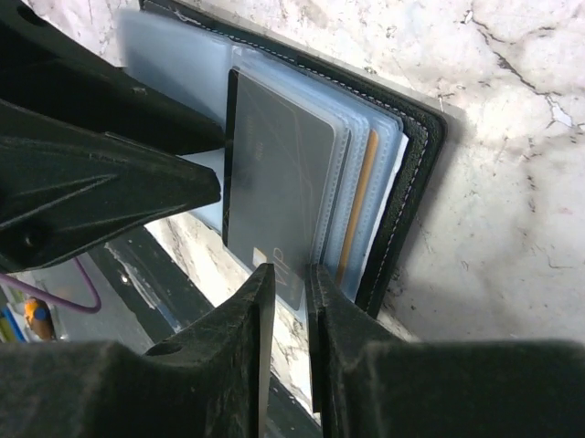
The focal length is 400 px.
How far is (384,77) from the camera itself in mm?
117

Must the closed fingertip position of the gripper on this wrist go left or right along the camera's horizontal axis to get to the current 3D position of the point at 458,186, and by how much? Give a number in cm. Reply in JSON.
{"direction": "right", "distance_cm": 4.7}

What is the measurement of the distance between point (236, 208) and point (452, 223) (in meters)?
0.093

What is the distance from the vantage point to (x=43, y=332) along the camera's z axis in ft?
2.515

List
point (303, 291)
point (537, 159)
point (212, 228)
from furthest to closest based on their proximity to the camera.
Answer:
1. point (212, 228)
2. point (303, 291)
3. point (537, 159)

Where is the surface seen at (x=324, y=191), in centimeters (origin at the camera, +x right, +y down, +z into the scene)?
(1.1, -0.9, 13.1)

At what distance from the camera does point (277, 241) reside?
0.160 m

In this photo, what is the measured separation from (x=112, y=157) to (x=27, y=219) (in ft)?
0.153

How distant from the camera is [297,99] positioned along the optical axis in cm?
12.7

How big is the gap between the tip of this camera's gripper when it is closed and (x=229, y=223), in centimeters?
4.7

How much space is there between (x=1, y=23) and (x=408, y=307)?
0.549ft

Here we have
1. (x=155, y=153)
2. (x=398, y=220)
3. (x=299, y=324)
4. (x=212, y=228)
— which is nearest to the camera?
(x=398, y=220)

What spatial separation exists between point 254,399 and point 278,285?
8.7 cm

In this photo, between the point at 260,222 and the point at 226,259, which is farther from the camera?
the point at 226,259

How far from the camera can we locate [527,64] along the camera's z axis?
0.292 ft

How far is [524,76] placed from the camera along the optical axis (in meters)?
0.090

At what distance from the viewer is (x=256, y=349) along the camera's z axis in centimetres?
8.8

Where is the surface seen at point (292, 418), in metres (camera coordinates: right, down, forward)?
(0.000, 0.115, 0.226)

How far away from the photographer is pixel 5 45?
0.456 ft

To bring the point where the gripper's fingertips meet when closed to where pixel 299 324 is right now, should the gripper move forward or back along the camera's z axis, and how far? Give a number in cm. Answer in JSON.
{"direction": "forward", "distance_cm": 4.1}

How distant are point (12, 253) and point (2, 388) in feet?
0.455

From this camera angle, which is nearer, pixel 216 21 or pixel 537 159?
pixel 537 159

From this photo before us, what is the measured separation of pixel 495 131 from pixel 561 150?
0.052ft

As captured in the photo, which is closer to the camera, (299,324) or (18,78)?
(18,78)

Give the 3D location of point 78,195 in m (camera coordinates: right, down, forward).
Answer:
(-0.076, -0.008, 0.144)

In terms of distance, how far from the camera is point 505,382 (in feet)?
0.101

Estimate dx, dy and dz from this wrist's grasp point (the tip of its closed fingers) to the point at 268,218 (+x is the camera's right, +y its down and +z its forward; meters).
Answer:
(-0.009, -0.020, 0.010)
